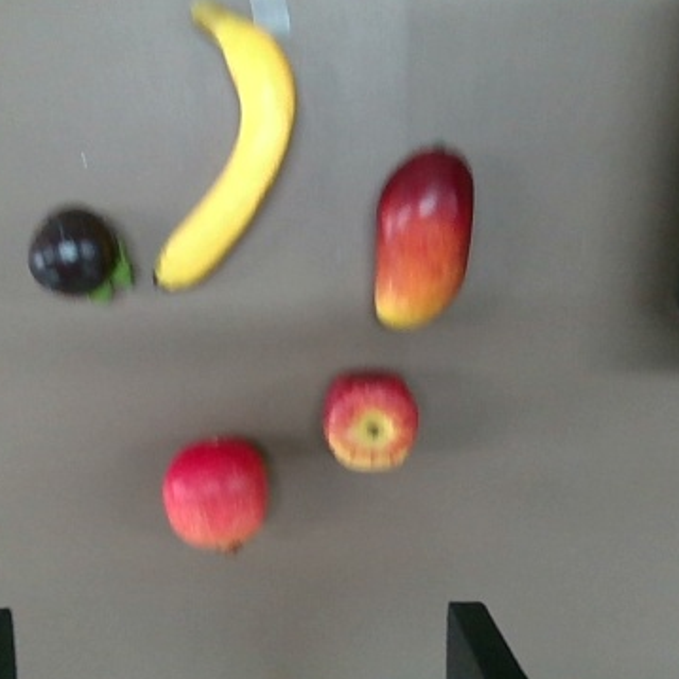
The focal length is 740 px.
> right or left: which way should the apple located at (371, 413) be moved, in this photo, to come into line with the gripper?
1) right 2) left
2) left
> Looking at this photo, which direction (right or left) should the gripper shift to line up with the yellow banana?
1) right 2) left
2) left
> Which direction, right or left, would a robot push the dark purple fruit located at (72, 256) to get it to the fruit group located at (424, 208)?
1) left 2) right
2) right
